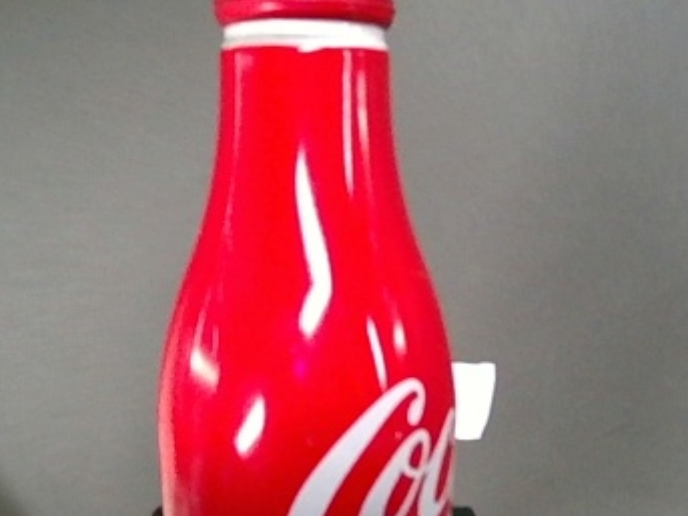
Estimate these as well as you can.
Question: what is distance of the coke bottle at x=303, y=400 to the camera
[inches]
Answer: 4.1

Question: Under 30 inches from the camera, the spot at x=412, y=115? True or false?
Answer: True

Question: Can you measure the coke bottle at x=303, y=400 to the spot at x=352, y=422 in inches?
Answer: 0.3

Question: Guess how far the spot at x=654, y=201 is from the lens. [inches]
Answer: 11.0

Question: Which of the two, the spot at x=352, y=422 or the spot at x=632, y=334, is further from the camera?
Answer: spot at x=632, y=334

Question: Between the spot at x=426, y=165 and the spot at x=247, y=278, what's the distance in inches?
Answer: 7.2

